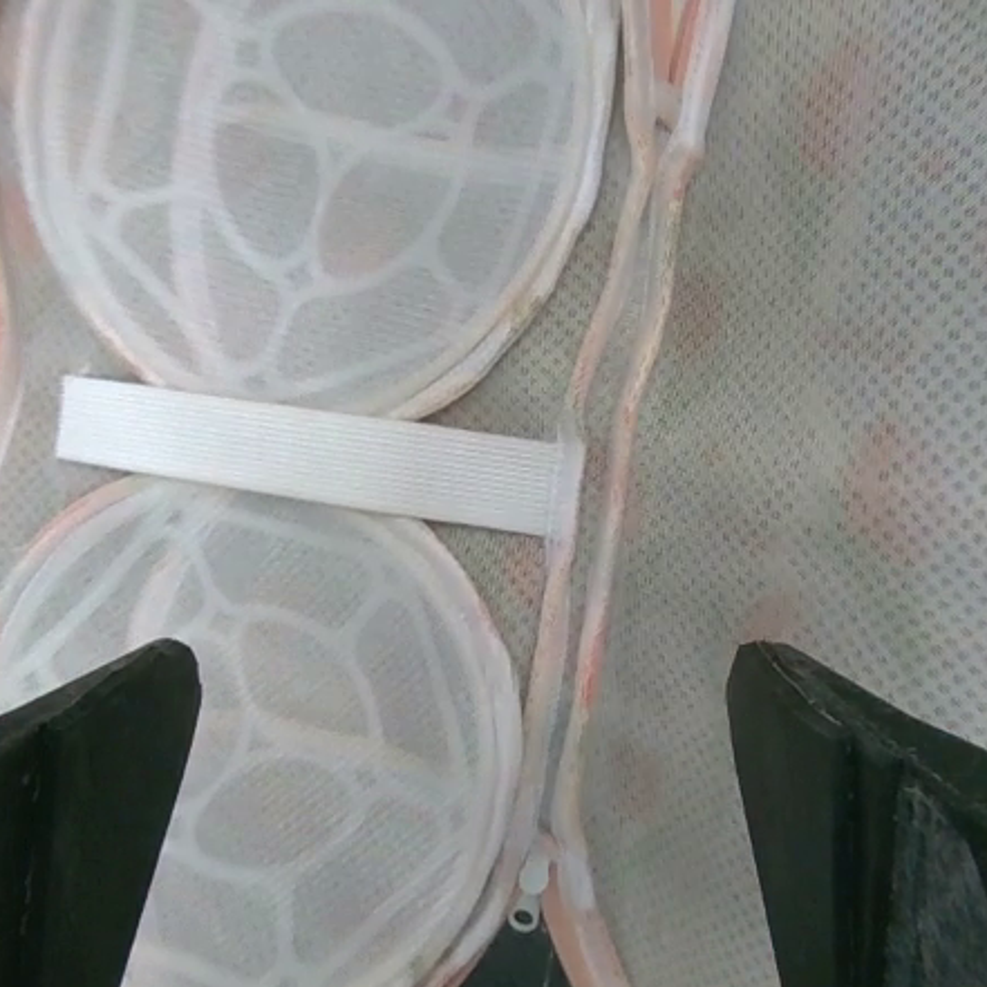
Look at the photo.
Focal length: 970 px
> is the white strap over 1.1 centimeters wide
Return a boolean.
true
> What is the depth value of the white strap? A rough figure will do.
24 centimeters
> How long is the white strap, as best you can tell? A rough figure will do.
13 centimeters
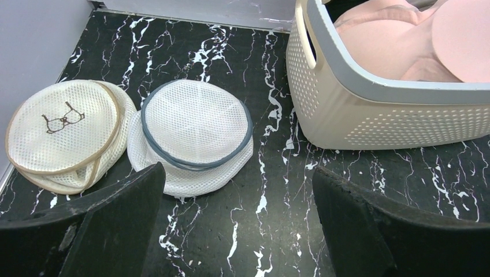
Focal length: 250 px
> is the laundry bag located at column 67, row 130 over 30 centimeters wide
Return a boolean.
false
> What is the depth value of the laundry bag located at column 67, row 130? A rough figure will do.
38 centimeters
